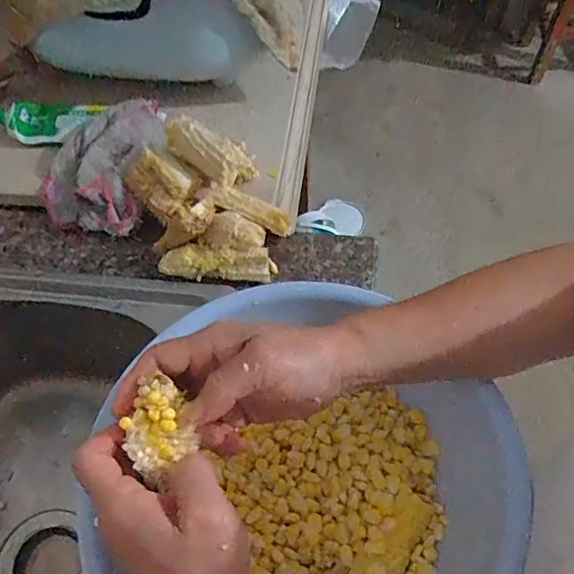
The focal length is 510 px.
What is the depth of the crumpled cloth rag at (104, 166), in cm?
55.6
